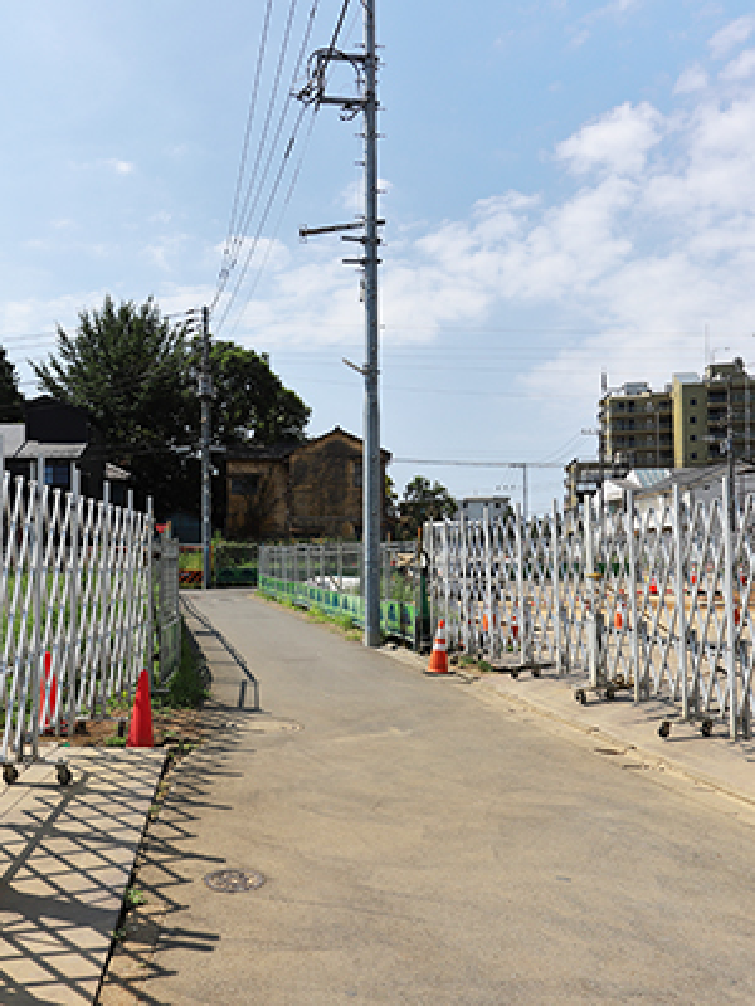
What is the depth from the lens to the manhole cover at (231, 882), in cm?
543.8
